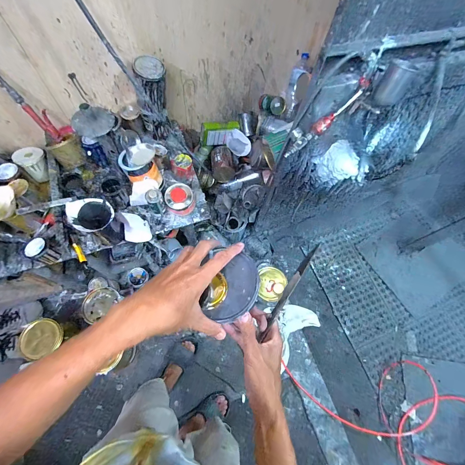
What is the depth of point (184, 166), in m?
0.92
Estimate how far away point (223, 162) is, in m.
1.14
